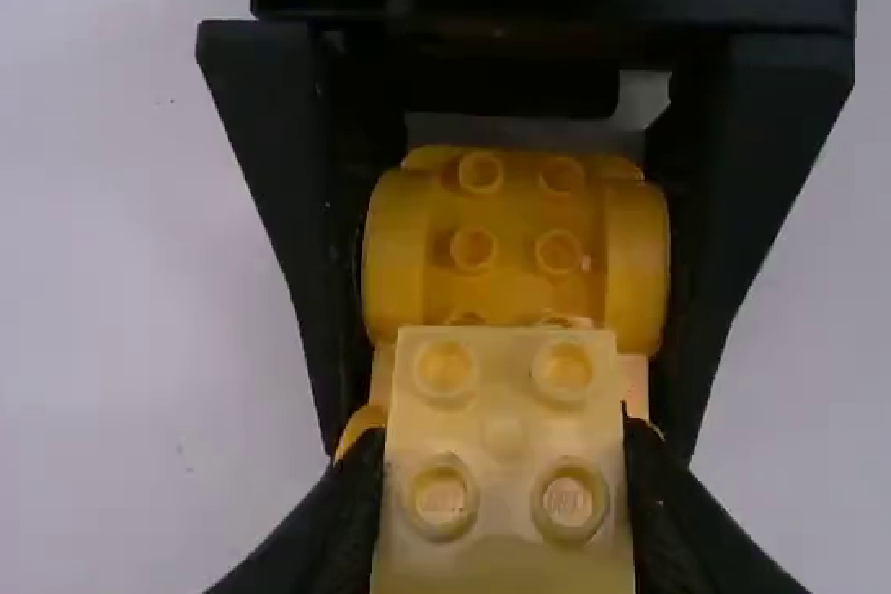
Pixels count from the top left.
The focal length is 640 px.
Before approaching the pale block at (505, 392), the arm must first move 0.0 centimetres to the left and 1.2 centimetres up.
